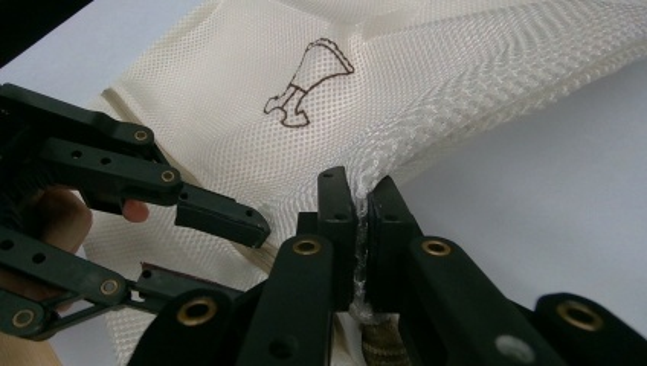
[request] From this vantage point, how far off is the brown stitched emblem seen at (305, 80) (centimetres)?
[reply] 25.6
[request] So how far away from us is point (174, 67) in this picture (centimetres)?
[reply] 32.4
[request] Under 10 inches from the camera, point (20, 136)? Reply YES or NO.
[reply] YES
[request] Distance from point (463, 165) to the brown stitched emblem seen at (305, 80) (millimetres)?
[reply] 131
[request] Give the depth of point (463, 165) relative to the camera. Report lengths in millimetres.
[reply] 215
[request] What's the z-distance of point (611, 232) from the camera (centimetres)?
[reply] 17.8
